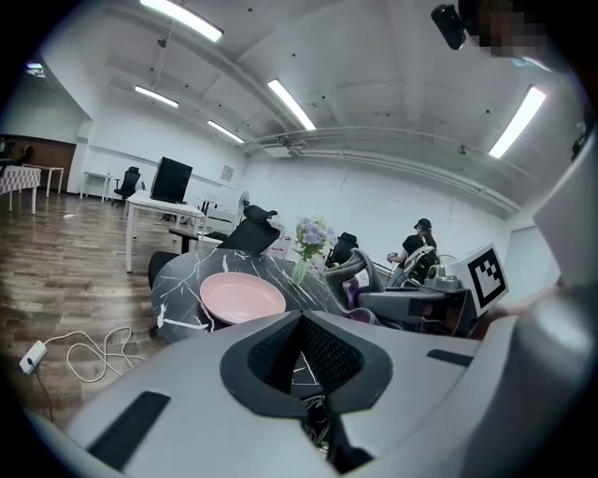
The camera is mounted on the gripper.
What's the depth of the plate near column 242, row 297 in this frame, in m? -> Roughly 0.410 meters
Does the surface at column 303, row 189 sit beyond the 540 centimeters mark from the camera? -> No
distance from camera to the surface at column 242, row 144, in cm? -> Roughly 437.6 centimeters
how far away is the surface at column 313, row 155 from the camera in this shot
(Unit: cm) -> Roughly 328.3 centimeters
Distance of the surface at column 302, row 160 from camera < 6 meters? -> Yes
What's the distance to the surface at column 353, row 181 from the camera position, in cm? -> Roughly 302.3 centimeters
